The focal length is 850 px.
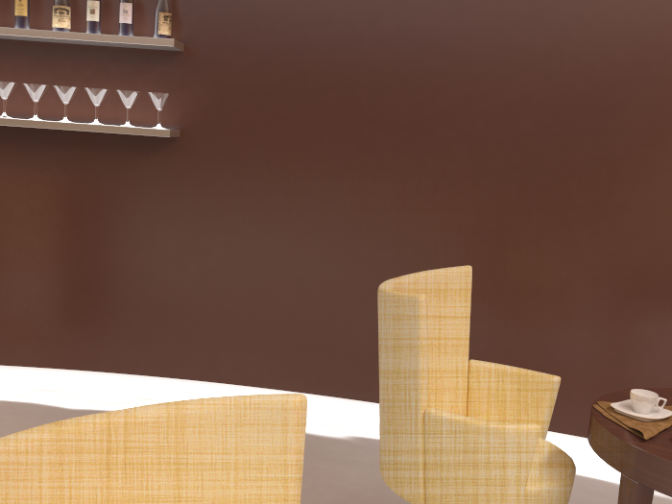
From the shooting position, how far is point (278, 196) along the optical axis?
14.1 ft

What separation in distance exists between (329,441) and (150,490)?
2.71 metres

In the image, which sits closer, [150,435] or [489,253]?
[150,435]

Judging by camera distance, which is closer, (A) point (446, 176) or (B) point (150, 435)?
(B) point (150, 435)

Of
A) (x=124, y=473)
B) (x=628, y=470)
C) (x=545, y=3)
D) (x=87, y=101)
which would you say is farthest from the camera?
(x=87, y=101)

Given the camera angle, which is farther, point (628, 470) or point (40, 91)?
point (40, 91)

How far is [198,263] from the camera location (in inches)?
173

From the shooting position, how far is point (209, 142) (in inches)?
169

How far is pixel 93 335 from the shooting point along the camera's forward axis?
444cm

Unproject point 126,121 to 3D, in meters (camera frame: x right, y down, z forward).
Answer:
(-1.07, -0.66, 4.29)

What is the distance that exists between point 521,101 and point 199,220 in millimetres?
1679

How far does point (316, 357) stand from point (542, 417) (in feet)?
5.28

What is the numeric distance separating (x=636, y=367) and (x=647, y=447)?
1758mm

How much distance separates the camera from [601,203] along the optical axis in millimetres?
4006

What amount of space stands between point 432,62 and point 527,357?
148cm

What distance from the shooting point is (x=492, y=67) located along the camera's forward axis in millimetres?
4062

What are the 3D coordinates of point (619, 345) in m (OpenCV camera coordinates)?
(1.31, 0.44, 4.05)

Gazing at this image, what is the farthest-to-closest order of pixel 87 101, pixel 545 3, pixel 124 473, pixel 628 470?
pixel 87 101 → pixel 545 3 → pixel 628 470 → pixel 124 473

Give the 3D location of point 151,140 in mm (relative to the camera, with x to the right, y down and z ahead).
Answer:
(-941, -567, 4303)

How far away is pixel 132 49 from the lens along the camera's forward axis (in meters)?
4.24

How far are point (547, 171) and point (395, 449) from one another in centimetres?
188

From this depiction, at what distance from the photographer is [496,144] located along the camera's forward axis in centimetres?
410

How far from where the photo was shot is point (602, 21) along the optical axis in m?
3.92
